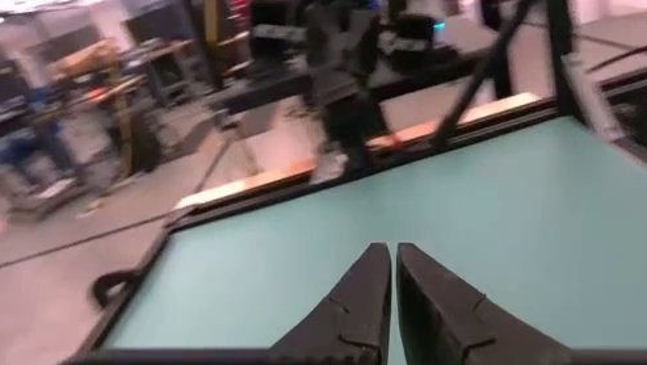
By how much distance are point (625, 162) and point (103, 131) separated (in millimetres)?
4507

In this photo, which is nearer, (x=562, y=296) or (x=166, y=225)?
(x=562, y=296)

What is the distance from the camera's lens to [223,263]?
644 mm

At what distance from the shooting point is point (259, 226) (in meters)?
0.712

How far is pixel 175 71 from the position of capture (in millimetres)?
5070

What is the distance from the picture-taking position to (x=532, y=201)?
20.15 inches

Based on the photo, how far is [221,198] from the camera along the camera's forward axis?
2.776ft

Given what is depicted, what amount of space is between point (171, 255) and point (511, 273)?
542 mm

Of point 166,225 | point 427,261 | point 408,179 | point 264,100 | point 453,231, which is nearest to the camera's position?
point 427,261

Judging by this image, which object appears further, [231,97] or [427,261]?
[231,97]

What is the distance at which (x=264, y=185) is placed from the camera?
2.706 feet

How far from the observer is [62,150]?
13.887 feet

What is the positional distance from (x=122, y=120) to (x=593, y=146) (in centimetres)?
425.3

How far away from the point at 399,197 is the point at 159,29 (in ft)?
16.135

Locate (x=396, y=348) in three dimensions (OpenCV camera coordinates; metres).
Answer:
(0.069, 0.155, 0.390)

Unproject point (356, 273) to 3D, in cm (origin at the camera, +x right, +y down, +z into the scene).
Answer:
(0.7, 1.8, 8.3)

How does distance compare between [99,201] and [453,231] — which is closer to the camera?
[453,231]

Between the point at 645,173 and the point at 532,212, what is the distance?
143 mm

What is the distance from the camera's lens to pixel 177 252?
0.727 m

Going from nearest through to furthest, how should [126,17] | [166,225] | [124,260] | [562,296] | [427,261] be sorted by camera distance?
[427,261]
[562,296]
[166,225]
[124,260]
[126,17]

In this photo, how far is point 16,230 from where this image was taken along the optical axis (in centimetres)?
405.2

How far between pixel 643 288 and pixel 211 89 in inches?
41.81

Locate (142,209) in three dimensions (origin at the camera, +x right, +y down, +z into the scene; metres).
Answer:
(-1.425, 0.213, 3.456)
